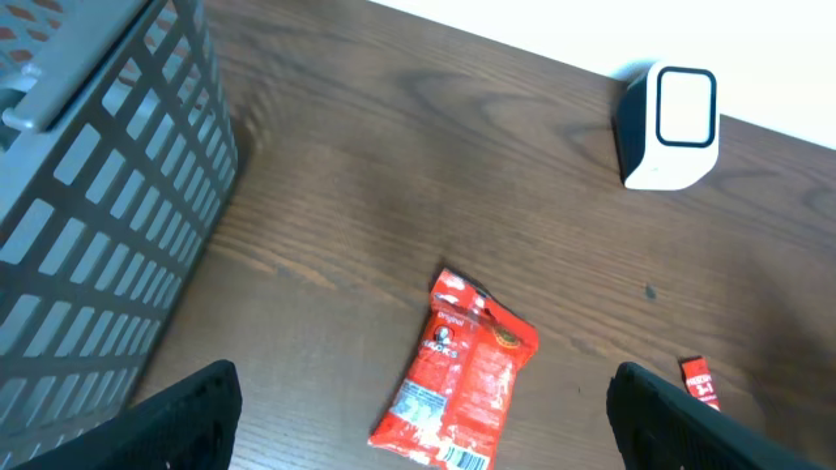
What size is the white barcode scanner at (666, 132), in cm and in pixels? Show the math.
Real span ≈ 14.0 cm
Opposite edges: (666, 63), (666, 189)
Span in pixels = 189 - 63 = 126 px
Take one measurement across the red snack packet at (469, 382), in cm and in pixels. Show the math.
Real span ≈ 9.3 cm
Opposite edges: (414, 359), (510, 400)
Span in pixels = √((510 - 414)² + (400 - 359)²) = 104 px
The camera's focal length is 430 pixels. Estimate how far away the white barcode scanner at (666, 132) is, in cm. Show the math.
Distance = focal length · real span / span in pixels = 430 · 14.0 / 126 = 47.8 cm
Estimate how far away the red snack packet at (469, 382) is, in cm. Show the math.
Distance = focal length · real span / span in pixels = 430 · 9.3 / 104 = 38.5 cm
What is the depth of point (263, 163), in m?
0.439
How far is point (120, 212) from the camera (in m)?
0.218
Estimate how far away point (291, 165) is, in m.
0.443
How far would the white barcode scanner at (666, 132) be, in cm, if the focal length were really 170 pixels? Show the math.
Distance = focal length · real span / span in pixels = 170 · 14.0 / 126 = 18.9 cm
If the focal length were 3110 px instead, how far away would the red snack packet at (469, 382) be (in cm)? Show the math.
Distance = focal length · real span / span in pixels = 3110 · 9.3 / 104 = 278.1 cm
